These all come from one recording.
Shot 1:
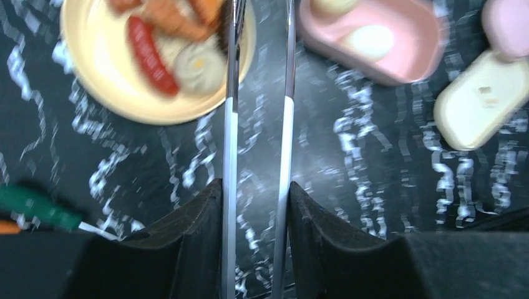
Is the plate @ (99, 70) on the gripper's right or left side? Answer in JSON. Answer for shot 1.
{"value": "left"}

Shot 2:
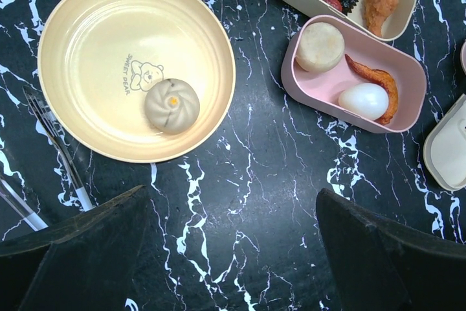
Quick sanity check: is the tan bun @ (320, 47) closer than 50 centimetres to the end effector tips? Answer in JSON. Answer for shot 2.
{"value": true}

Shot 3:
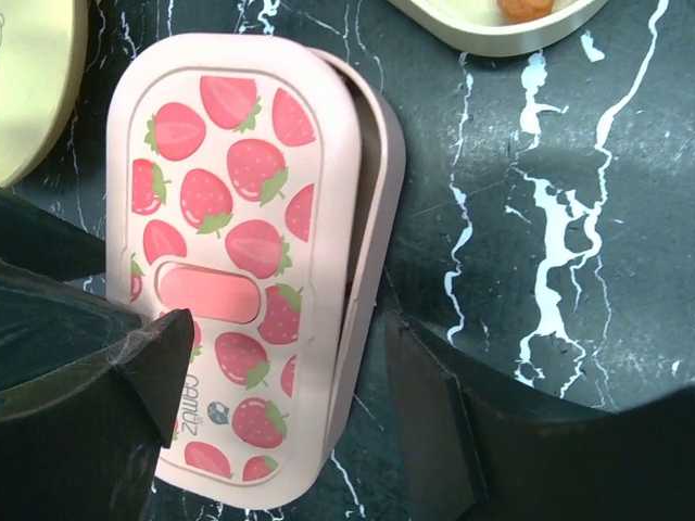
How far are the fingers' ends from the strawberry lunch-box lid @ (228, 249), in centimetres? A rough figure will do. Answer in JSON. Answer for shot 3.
{"value_cm": 4}

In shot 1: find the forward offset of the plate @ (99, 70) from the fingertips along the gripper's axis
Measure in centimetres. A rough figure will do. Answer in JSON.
{"value_cm": 18}

